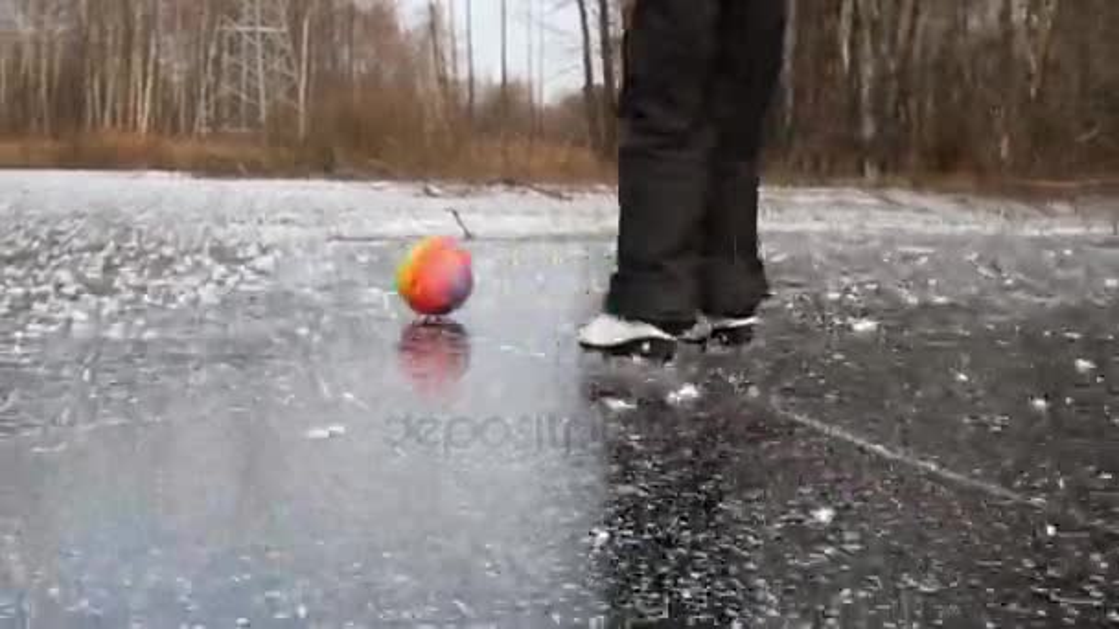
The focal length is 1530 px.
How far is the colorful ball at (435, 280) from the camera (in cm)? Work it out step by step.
Opposite edges: (435, 235), (435, 315)
Physical span: about 17.8 cm
Span in pixels = 315 - 235 = 80 px
Depth = focal length * physical span / span in pixels = 1530 * 17.8 / 80 = 340.4 cm
